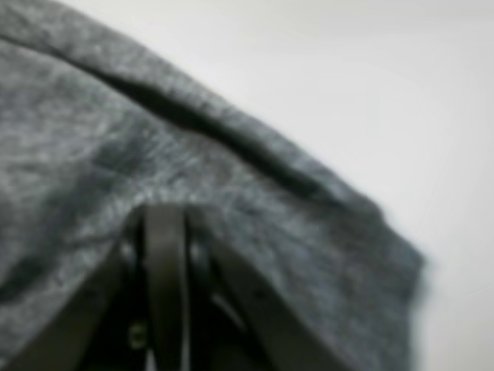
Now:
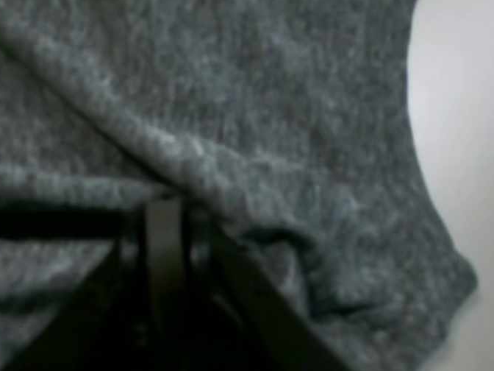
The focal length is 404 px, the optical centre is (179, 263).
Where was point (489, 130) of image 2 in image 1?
out of view
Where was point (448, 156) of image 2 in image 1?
out of view
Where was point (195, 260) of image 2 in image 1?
on the gripper
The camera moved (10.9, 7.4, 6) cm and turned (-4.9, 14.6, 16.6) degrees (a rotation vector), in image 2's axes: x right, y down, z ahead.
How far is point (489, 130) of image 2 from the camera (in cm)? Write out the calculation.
Match in image 1: out of view, so can't triangulate
Depth by eye ≈ 13.9 cm
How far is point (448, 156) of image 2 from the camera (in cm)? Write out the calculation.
Match in image 1: out of view, so can't triangulate
Depth by eye ≈ 13.4 cm
